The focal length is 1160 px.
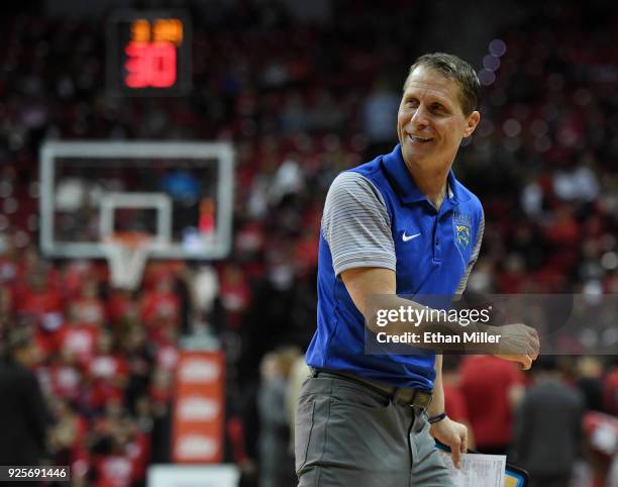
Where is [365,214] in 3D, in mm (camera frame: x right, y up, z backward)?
(149, 76, -3068)

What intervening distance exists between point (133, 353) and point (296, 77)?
1140 cm

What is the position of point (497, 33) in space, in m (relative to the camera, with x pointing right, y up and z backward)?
(3.97, 4.42, -24.41)

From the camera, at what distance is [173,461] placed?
11.0 m

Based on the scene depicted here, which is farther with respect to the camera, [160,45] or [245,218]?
[245,218]

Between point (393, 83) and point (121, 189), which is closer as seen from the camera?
point (121, 189)

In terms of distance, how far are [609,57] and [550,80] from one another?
1.53 metres

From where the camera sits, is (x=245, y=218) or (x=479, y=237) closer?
(x=479, y=237)

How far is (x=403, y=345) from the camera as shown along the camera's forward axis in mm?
3023

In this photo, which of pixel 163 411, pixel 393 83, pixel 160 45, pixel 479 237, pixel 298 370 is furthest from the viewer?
pixel 393 83

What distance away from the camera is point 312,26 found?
25438 mm

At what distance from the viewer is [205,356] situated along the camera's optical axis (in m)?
11.5

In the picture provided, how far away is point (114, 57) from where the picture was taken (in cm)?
1352

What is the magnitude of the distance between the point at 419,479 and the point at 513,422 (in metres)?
6.66

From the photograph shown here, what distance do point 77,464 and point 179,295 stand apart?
16.5 ft

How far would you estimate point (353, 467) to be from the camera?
3049 millimetres

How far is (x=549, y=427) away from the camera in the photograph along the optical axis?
9281mm

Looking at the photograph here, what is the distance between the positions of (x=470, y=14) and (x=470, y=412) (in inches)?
607

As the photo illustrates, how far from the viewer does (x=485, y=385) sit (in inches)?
368

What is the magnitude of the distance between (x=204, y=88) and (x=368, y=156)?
4681 mm

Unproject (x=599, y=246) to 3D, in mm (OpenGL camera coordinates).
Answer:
(4138, -36, -16500)

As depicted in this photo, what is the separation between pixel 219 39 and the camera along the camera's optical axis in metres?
24.7

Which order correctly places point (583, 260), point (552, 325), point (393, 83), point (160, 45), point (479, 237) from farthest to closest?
point (393, 83) → point (583, 260) → point (160, 45) → point (479, 237) → point (552, 325)
